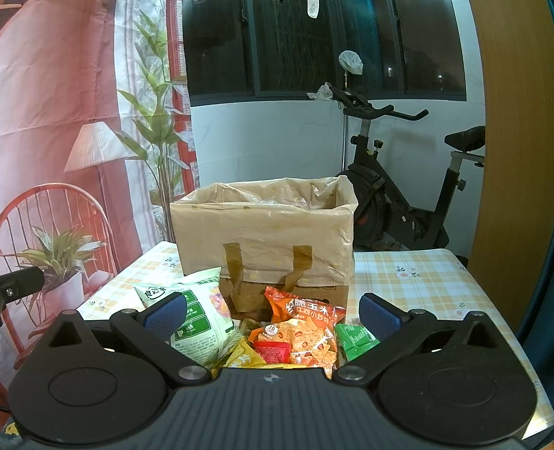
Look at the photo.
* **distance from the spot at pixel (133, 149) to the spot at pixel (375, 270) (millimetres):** 780
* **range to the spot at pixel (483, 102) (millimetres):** 956
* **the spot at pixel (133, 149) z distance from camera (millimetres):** 746
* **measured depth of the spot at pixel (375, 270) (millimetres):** 610
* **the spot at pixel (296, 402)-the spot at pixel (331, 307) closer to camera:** spot at pixel (296, 402)
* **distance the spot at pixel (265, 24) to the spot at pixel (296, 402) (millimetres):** 2001
